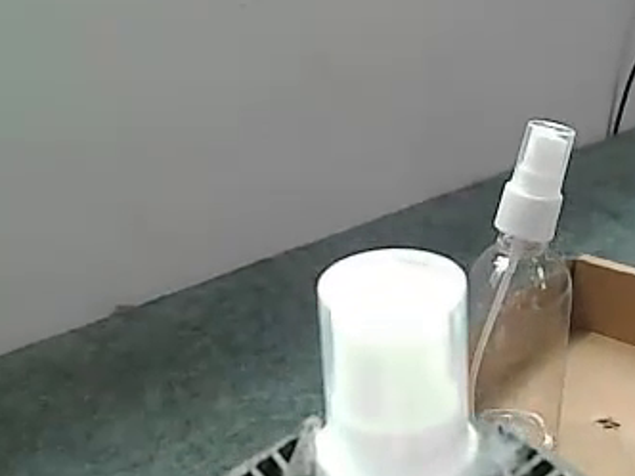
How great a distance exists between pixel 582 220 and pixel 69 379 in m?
0.341

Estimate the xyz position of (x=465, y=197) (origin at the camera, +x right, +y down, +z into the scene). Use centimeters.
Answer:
(10.6, -2.9, 61.8)

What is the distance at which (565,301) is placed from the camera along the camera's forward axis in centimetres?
33.9

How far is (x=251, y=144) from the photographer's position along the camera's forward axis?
1.716ft

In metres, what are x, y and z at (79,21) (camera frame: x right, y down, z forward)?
(-0.117, -0.105, 0.445)

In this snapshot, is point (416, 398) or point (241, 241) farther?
point (241, 241)

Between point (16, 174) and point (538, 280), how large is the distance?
27.1cm

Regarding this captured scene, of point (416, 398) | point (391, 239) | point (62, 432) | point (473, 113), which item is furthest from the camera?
point (473, 113)

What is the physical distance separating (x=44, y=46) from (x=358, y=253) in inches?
8.63

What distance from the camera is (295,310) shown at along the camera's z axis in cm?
49.3

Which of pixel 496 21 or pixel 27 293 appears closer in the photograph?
pixel 27 293

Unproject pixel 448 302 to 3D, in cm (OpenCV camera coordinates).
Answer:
(1.7, 0.8, 11.0)

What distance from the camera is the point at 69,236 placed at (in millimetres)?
478

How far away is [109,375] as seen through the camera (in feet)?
1.470

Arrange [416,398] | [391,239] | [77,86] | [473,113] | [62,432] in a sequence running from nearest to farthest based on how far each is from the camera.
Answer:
[416,398] < [62,432] < [77,86] < [391,239] < [473,113]

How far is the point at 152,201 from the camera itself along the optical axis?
1.639ft

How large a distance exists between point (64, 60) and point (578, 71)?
1.280 feet

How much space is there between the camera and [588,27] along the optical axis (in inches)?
25.63

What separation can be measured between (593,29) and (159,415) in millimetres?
443

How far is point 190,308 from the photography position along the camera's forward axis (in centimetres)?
50.2

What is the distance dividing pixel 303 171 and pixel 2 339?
0.203 metres

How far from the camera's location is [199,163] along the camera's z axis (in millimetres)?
509
